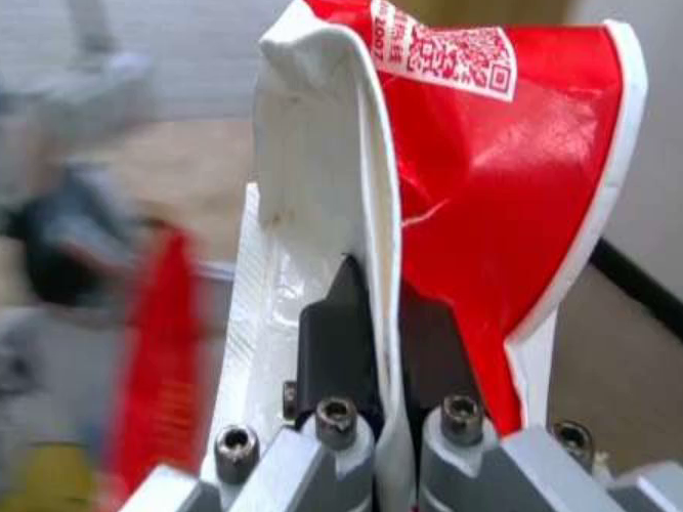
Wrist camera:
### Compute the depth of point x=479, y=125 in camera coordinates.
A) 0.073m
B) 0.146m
B

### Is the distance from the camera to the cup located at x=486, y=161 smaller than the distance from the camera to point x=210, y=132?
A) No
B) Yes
B

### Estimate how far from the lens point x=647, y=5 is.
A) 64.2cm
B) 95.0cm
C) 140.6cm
B

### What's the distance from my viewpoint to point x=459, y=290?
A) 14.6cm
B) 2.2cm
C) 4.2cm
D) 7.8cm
A

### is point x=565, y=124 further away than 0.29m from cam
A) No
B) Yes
A

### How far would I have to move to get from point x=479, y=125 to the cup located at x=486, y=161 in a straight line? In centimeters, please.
0.8cm

